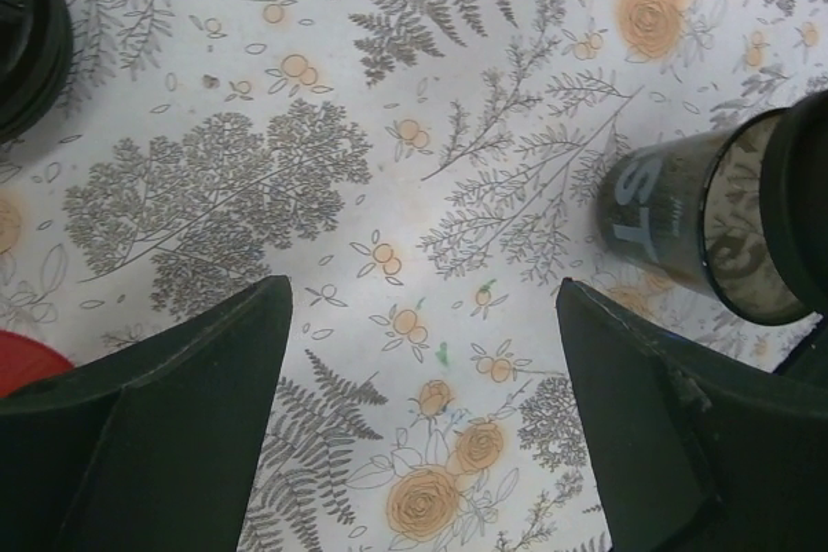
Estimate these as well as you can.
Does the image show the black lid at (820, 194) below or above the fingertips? above
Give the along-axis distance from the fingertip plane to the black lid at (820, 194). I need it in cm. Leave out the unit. 4.3
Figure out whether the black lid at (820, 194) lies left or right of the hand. right
